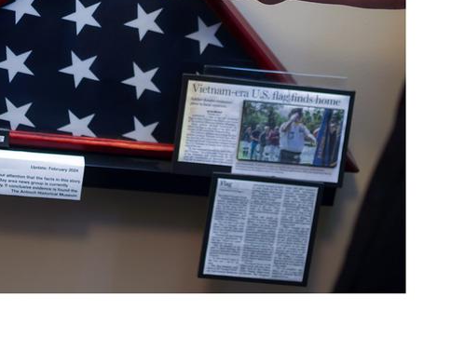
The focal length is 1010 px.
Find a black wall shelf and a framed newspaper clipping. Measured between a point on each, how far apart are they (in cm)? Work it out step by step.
Black wall shelf: pixel (94, 168), depth ≈ 123.0 cm
Framed newspaper clipping: pixel (265, 128), depth ≈ 124.7 cm
Gap across the image ≈ 21.4 cm
Depth gap = 124.7 − 123.0 = 1.7 cm
Straight-line distance = √(gap across the image² + depth gap²) = √(21.4² + 1.7²) = 21.5 cm
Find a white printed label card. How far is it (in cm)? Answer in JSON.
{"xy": [10, 173], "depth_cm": 121.9}
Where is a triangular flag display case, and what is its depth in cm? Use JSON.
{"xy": [82, 35], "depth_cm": 124.1}
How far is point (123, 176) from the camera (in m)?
1.237
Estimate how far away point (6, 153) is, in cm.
122.2
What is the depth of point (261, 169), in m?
1.256
